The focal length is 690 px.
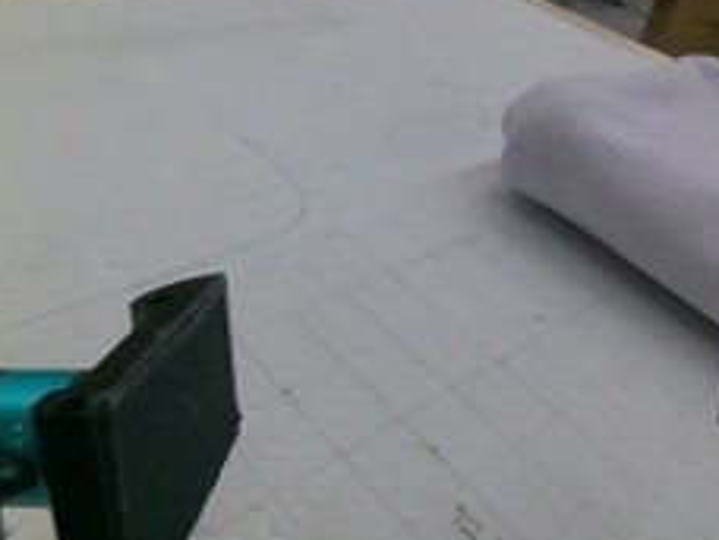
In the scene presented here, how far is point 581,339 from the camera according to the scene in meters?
0.214

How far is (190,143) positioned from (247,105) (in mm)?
44

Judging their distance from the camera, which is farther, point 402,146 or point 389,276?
point 402,146

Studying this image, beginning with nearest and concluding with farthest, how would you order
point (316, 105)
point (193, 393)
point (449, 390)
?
1. point (193, 393)
2. point (449, 390)
3. point (316, 105)

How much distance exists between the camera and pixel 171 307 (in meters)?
0.088

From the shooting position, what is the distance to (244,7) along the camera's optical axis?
40.4 cm

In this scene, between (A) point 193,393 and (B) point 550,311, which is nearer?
(A) point 193,393

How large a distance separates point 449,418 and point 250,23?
11.06 inches

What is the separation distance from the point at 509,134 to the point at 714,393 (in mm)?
119

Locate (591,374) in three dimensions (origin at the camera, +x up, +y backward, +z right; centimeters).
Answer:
(-3.1, -20.1, 7.0)

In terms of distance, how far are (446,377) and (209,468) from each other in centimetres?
11.4

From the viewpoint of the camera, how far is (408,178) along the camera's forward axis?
27.6cm

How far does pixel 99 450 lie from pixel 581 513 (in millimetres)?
131

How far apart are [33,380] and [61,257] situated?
0.450 feet

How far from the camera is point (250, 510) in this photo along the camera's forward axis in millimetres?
150

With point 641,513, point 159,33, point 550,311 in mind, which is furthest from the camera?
point 159,33

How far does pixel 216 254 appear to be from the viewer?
21.9 centimetres

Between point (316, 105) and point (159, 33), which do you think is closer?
point (316, 105)

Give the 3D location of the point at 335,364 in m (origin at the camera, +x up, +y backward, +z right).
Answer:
(-0.026, -0.189, -0.006)

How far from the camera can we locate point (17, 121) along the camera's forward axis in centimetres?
26.3

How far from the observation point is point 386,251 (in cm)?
23.5

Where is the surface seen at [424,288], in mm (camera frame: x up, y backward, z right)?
(-6, -222, 21)

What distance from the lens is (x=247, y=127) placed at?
28.9 cm
